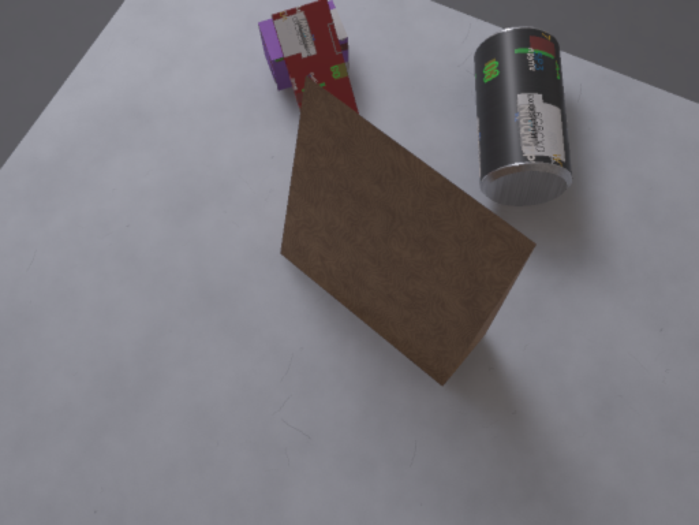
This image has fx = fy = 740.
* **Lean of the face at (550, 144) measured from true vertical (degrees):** 67 deg
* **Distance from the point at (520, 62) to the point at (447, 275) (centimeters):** 19.6 cm
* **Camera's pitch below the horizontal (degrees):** 69 deg
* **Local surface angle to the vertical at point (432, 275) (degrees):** 16 deg
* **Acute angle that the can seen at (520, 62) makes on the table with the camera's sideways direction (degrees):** 89 deg
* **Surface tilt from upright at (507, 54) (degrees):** 65 deg
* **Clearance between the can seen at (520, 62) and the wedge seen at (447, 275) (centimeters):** 7.8 cm
